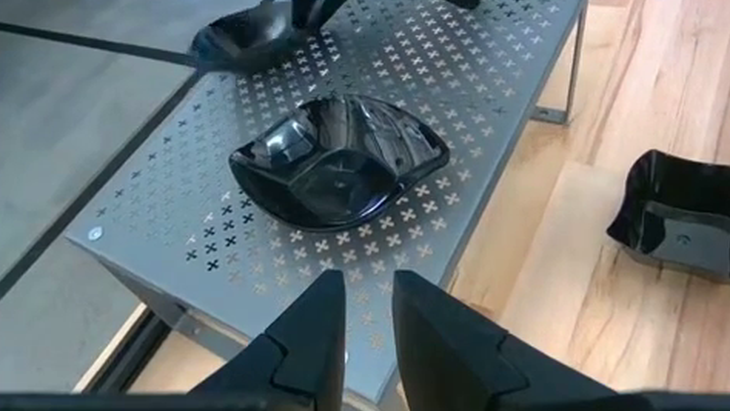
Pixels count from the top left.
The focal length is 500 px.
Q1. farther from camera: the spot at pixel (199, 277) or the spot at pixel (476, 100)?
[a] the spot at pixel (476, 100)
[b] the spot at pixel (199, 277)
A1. [a]

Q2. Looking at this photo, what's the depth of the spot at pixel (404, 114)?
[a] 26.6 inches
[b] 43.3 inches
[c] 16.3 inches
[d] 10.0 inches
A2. [d]

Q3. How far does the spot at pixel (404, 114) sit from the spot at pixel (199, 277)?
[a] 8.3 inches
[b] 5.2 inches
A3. [b]

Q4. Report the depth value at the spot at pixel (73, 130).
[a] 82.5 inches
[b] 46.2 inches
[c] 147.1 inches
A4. [a]

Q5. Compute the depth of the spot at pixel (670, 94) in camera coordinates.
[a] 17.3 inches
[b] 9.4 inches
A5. [a]

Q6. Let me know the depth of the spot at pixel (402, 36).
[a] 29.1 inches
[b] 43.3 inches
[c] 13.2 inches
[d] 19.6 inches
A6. [c]

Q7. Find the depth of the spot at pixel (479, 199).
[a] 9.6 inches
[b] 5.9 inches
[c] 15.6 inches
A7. [a]

